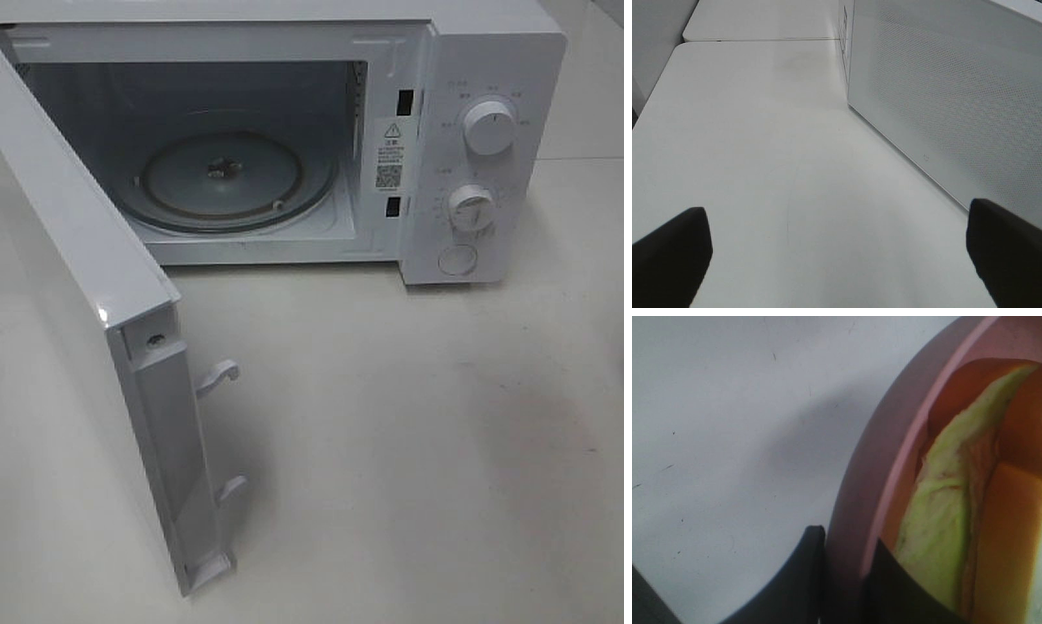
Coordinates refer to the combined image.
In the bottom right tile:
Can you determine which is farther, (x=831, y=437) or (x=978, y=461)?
(x=831, y=437)

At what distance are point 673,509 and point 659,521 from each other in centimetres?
1.3

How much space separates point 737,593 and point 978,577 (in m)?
0.243

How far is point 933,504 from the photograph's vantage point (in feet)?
0.406

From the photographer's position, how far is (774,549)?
12.66 inches

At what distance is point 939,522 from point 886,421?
49 millimetres

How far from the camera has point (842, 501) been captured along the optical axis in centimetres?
9.7

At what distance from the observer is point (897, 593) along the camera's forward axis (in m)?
0.077

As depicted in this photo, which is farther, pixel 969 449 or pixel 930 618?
pixel 969 449

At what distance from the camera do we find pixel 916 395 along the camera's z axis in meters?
0.092

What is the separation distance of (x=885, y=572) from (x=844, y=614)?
15mm

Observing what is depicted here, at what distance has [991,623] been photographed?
0.398 feet

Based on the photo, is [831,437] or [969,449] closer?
[969,449]

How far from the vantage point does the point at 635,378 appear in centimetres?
23.0

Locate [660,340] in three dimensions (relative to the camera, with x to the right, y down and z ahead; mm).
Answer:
(-120, -88, 234)

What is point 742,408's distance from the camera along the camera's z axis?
0.905ft

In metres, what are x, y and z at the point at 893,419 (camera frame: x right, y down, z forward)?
(0.015, -0.014, 0.093)
